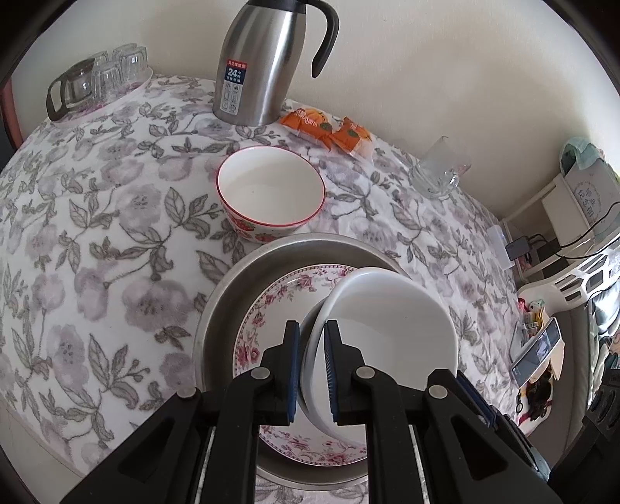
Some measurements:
The camera depth at pixel [398, 87] is 36.9 cm.
Along the camera's viewing axis, pixel [439, 185] is 37.9 cm out.
Between pixel [308, 408] and pixel [236, 221], the greater distance from the camera belongs to pixel [236, 221].
